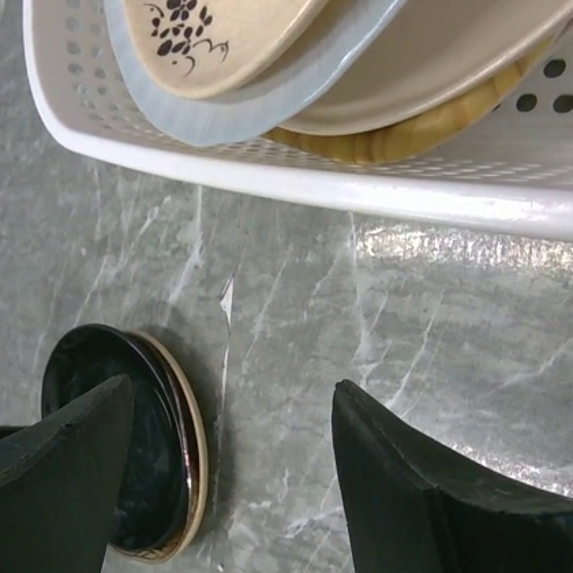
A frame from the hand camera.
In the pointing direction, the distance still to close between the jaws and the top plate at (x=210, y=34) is 9.5cm.
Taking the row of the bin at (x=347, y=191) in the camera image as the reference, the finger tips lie below it.
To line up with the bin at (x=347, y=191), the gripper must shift right.
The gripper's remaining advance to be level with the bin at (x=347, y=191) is 3.1cm.
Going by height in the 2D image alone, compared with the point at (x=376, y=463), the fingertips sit higher.
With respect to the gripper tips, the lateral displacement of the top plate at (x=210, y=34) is 0.7cm left.
